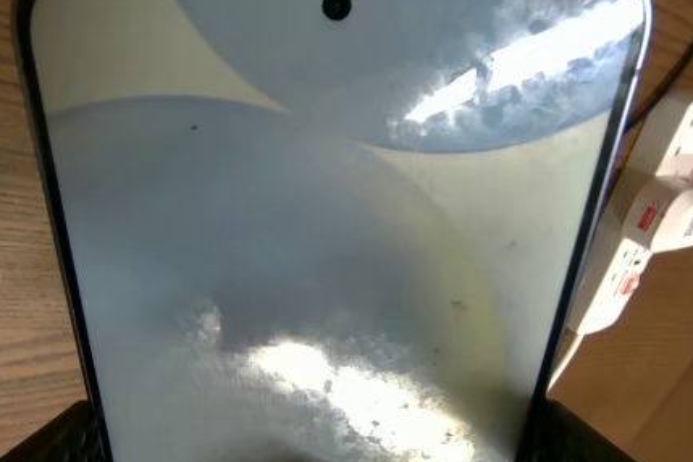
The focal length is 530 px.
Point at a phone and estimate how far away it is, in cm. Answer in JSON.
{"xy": [328, 125], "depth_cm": 6.6}
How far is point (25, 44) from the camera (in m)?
0.062
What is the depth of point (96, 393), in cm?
8.5
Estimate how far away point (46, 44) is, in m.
0.062
